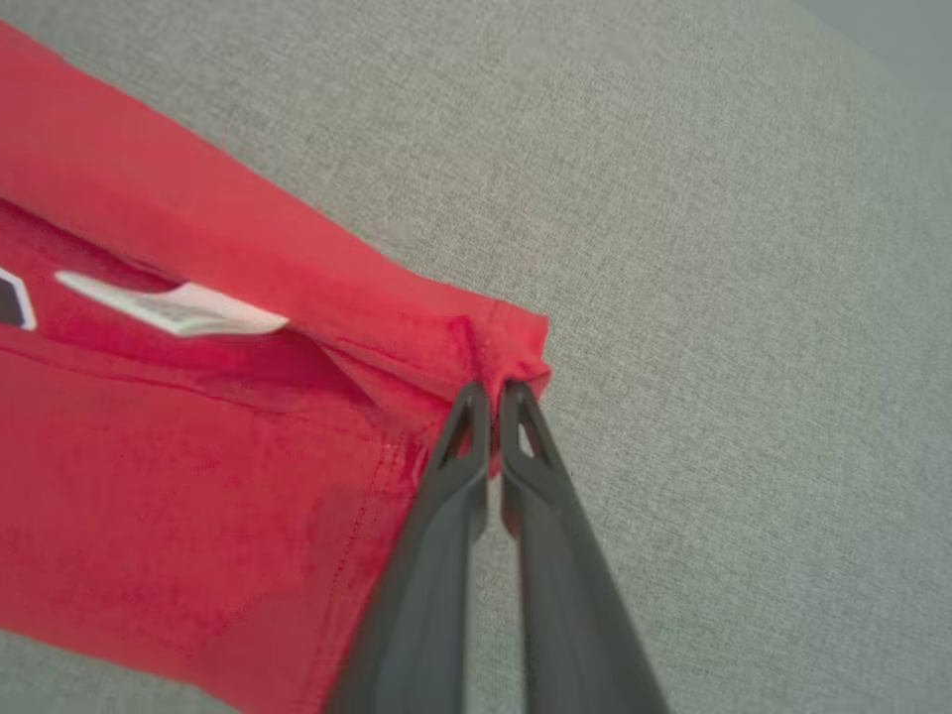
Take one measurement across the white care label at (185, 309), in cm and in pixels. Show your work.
Physical span ≈ 6.0 cm
Opposite edges: (94, 301), (286, 319)
Apparent span = √((286 - 94)² + (319 - 301)²) = 193 px
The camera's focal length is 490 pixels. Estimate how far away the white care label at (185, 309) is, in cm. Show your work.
Depth = focal length × physical span / apparent span = 490 × 6.0 / 193 = 15.2 cm
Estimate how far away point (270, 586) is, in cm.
15.2
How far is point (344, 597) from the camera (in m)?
0.15
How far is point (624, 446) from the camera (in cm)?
18.6
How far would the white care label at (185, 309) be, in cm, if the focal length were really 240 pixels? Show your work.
Depth = focal length × physical span / apparent span = 240 × 6.0 / 193 = 7.5 cm
